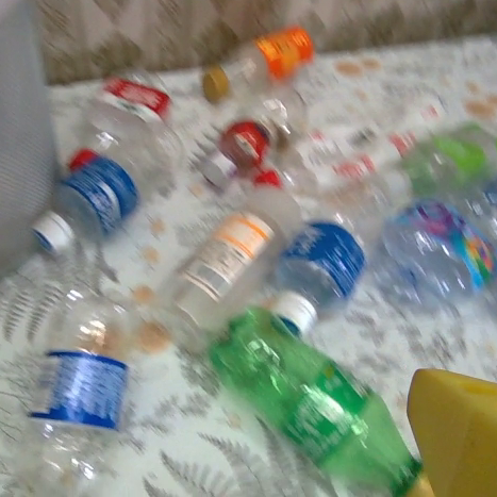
1. In 'from the camera, the green bottle near (313, 407) is on the ___ of the blue-labelled bottle near (81, 385)', which option is incorrect, right or left?
Left.
2. Would the blue-labelled bottle near (81, 385) be in the half of this photo touching the neighbouring image if the neighbour went on the left?
Yes.
